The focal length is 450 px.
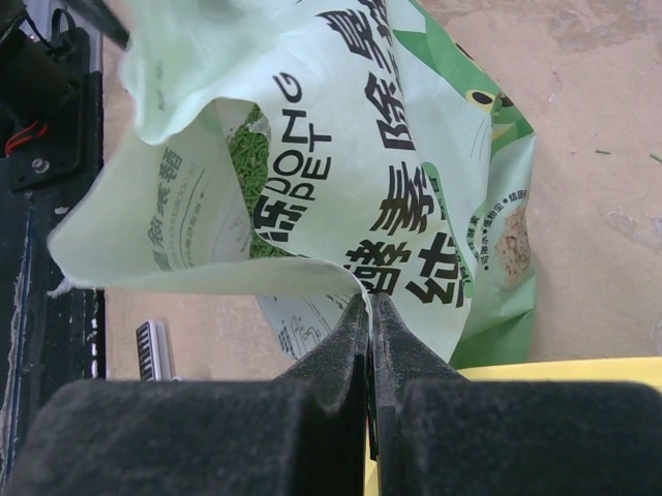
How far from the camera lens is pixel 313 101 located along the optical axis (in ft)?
0.41

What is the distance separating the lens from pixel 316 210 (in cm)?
13.7

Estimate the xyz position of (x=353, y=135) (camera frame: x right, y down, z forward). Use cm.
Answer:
(0.7, -3.3, 13.2)

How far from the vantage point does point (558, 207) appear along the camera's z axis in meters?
0.29

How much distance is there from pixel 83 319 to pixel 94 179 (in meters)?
0.13

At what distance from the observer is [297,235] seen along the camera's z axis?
141 mm

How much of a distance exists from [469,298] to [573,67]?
0.893 ft

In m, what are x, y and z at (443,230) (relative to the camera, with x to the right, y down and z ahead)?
(0.039, -0.006, 0.152)

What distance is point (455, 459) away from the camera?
3.0 centimetres

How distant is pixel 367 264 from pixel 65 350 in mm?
296

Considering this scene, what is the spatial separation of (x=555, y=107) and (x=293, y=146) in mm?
280

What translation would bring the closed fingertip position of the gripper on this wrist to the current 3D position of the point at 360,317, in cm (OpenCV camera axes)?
(-0.6, 0.1, -3.2)

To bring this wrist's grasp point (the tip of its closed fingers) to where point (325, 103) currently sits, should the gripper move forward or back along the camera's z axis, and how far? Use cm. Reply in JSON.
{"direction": "back", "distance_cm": 2.1}

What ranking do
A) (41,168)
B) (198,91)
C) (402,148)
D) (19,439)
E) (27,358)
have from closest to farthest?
(198,91)
(402,148)
(19,439)
(27,358)
(41,168)

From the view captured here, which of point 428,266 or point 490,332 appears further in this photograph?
point 490,332

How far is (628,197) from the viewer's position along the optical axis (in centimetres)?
28.0

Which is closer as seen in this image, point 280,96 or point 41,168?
point 280,96

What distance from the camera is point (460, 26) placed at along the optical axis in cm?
38.4

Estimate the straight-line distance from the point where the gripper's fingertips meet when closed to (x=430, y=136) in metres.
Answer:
0.07

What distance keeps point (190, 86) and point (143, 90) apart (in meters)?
0.01

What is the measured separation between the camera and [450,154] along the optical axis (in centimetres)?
17.4

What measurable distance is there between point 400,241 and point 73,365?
0.30 m

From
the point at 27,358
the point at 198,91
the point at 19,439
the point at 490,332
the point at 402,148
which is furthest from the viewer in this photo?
the point at 27,358

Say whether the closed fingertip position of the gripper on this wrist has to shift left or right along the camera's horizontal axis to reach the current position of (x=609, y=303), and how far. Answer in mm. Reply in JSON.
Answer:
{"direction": "right", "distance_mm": 157}

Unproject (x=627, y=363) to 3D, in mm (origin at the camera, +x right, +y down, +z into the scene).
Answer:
(120, 47, 169)

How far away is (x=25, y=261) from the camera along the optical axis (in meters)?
0.39

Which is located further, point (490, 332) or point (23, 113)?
point (23, 113)
